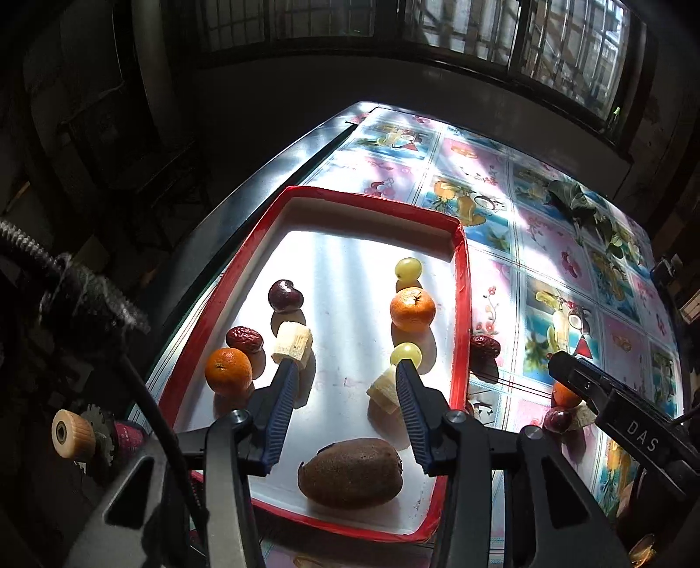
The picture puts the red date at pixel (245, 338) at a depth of 19 centimetres.
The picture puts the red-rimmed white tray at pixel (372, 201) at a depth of 28 centimetres.
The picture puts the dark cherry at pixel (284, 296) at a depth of 21 centimetres.
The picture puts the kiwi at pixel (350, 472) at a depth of 13 centimetres.
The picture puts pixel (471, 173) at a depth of 39 centimetres.
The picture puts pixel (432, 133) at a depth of 44 centimetres.
